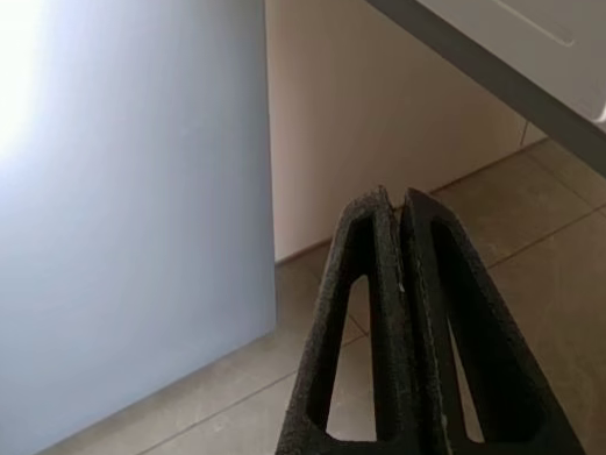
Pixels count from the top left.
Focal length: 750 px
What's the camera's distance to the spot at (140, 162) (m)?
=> 0.908 m or so.
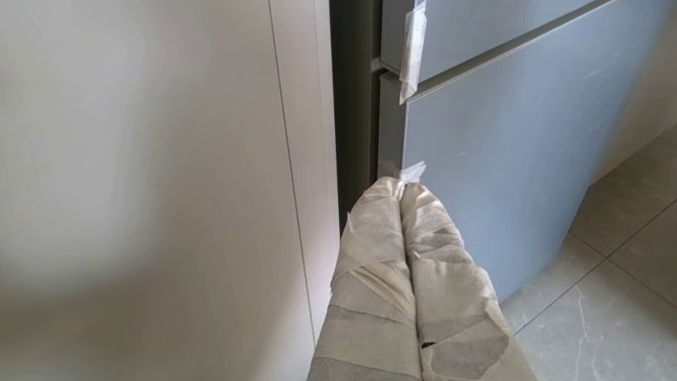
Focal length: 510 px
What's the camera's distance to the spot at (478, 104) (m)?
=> 0.633 m or so.
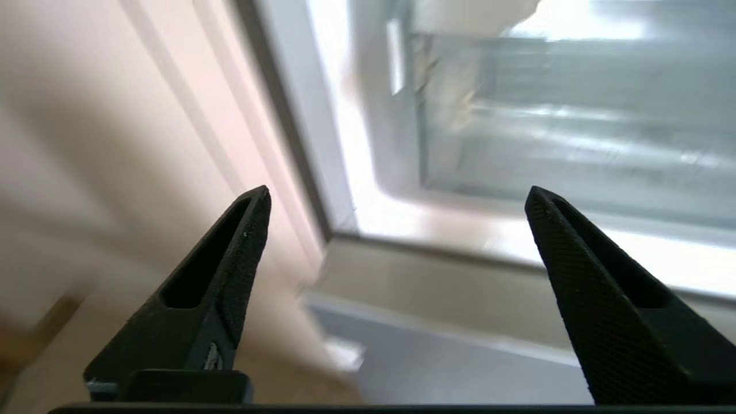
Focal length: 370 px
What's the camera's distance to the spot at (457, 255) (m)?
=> 0.296 m or so.
